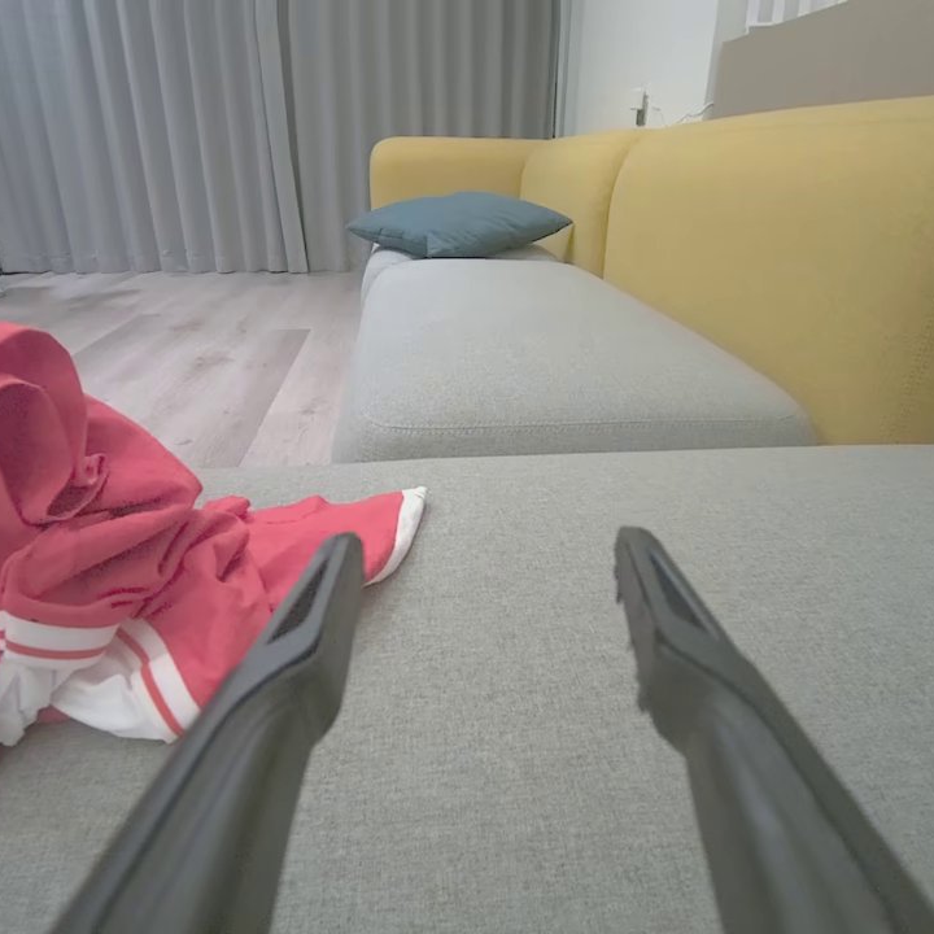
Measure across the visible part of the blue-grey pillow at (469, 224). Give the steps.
Actual span: about 63.9 cm
Edge pixels: (349, 224), (570, 224)
Span in the image = 570 - 349 = 221 px
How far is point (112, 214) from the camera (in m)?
3.332
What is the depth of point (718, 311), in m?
1.033
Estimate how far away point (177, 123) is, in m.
3.162
